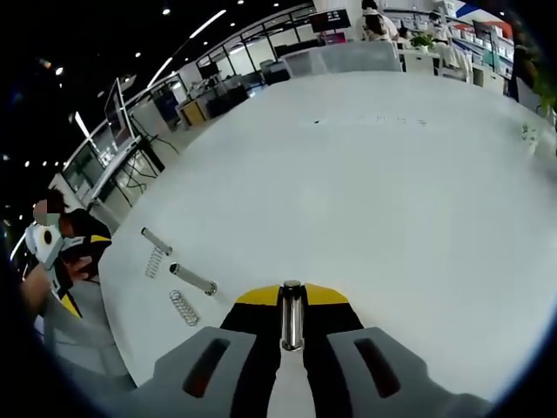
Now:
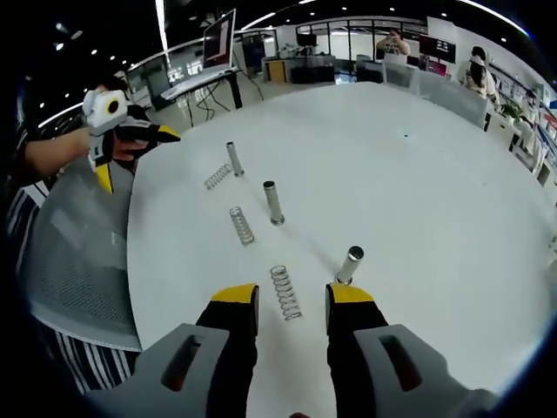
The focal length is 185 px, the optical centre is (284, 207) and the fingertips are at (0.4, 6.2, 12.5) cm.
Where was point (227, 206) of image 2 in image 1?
[168, 292]
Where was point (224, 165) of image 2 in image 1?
[155, 249]
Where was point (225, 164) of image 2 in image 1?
[154, 247]
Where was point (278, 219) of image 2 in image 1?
[208, 289]
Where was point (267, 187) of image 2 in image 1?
[174, 271]
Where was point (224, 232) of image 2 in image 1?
[173, 319]
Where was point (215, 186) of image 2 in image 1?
[155, 273]
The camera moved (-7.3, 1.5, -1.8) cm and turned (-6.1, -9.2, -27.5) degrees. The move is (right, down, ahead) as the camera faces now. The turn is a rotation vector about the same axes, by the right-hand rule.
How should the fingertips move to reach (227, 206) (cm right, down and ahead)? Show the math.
Match in image 1: (168, 292)
Lens distortion: too large to triangulate
Depth ≈ 24.3 cm
Right of the camera ≈ -7.7 cm
Down from the camera ≈ 0.0 cm
From the fingertips = (right, down, depth) − fingertips = (-7.7, 0.0, 24.3) − (0.4, 6.2, 12.5) = (-8.1, -6.2, 11.8) cm
Would the fingertips close on that exact spot? no
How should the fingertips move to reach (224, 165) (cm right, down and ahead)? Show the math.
Match in image 1: (155, 249)
Lens distortion: too large to triangulate
Depth ≈ 29.4 cm
Right of the camera ≈ -10.0 cm
Down from the camera ≈ -6.9 cm
From the fingertips = (right, down, depth) − fingertips = (-10.0, -6.9, 29.4) − (0.4, 6.2, 12.5) = (-10.4, -13.1, 16.9) cm
Would the fingertips close on that exact spot? no
